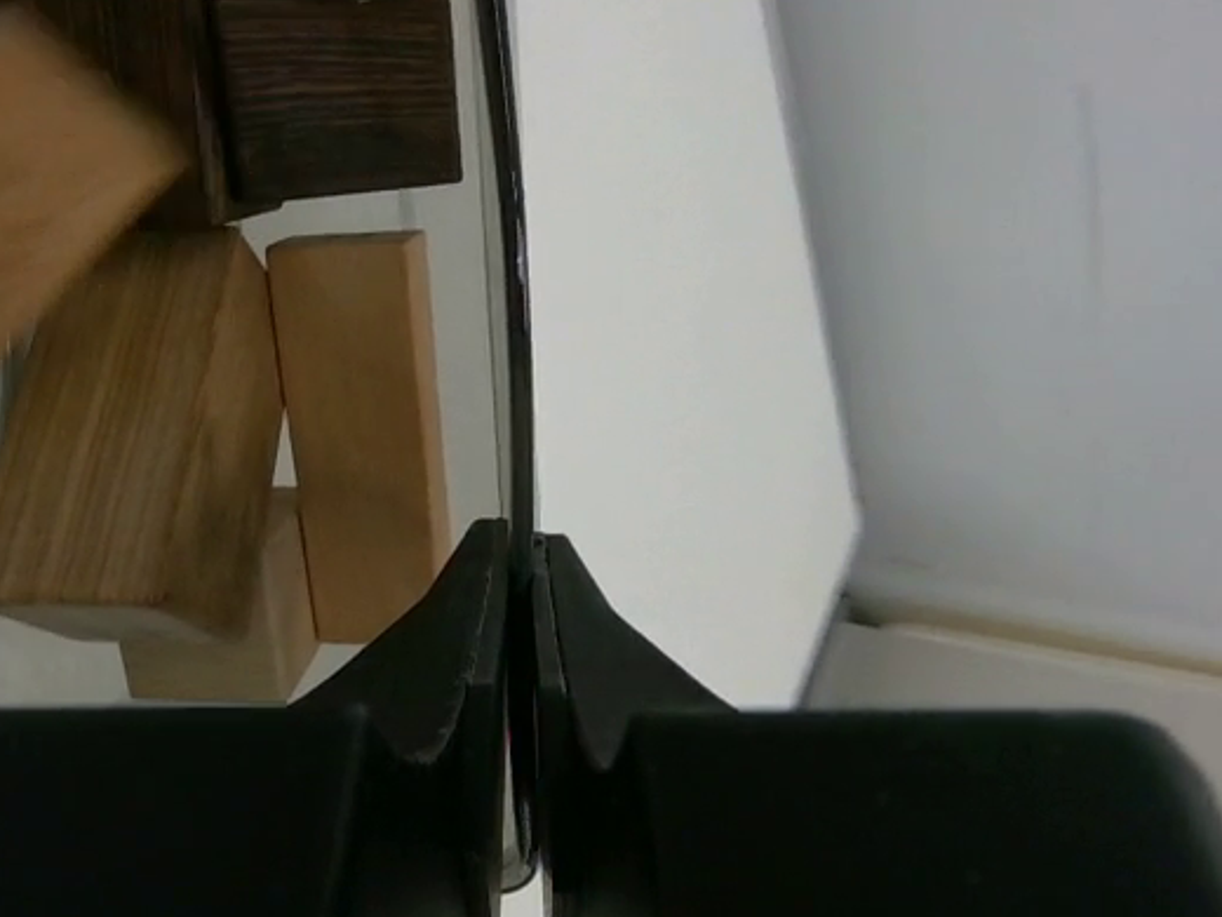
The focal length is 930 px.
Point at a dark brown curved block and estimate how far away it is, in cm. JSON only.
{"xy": [337, 104], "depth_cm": 12.8}
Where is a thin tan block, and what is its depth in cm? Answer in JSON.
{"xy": [12, 172], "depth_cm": 10.7}
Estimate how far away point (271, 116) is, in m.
0.125
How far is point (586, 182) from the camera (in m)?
0.358
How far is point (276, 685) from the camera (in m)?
0.138
